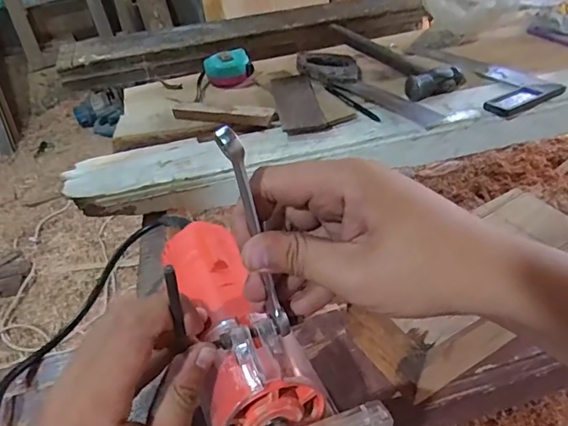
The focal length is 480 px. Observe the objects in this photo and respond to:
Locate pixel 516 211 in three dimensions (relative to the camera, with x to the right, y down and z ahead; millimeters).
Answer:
(174, -1, 360)

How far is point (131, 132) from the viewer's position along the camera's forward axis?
2.334 feet

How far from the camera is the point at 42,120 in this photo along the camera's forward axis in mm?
1880

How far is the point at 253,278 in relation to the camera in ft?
0.889

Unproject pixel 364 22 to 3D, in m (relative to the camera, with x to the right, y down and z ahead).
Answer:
(0.174, -0.412, 1.034)

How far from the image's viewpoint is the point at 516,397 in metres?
0.338

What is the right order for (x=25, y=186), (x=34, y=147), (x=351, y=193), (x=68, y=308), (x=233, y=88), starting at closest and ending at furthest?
(x=351, y=193) → (x=233, y=88) → (x=68, y=308) → (x=25, y=186) → (x=34, y=147)

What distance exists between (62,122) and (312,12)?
1200 mm

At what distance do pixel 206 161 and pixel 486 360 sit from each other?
0.402m

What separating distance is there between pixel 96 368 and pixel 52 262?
47.35 inches

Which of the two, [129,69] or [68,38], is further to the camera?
[68,38]

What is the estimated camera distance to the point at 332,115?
670mm

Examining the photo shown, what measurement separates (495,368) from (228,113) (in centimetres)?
49.7

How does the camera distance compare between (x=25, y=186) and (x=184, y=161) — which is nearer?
(x=184, y=161)

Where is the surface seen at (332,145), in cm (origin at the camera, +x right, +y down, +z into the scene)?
(6.3, -8.7, 61.8)

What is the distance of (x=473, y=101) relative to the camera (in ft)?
2.256

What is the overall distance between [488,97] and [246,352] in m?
0.588

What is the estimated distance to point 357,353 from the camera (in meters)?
0.345

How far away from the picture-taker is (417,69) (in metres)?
0.757

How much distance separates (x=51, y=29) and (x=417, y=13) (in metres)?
1.657

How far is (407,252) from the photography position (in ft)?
0.733

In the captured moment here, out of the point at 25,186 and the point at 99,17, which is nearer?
the point at 25,186

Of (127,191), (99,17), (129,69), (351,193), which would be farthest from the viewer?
(99,17)
